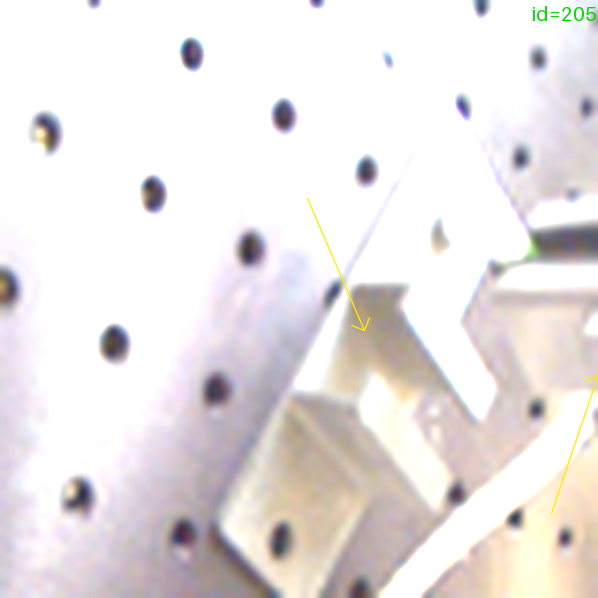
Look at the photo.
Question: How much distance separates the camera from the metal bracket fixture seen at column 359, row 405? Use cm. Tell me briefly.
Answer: The metal bracket fixture seen at column 359, row 405 sits about 16 cm away.

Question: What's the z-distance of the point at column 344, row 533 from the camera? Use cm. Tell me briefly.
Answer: Roughly 19 cm from the viewpoint.

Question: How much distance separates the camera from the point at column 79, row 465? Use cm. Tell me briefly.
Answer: About 16 cm from the camera.

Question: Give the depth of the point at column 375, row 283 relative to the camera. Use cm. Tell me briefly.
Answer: 18 cm, roughly.

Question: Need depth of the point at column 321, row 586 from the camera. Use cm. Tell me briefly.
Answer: The depth is 18 cm.

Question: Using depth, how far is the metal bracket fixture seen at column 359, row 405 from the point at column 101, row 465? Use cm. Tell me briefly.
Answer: approx 5 cm

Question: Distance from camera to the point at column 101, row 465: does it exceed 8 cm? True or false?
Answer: true

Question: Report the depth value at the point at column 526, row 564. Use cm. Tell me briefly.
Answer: Maybe 23 cm.

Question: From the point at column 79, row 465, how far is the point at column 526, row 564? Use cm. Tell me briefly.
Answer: Around 14 cm, point to point.

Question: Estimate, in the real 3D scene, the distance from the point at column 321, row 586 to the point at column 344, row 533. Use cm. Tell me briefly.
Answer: My estimate is 1 cm.

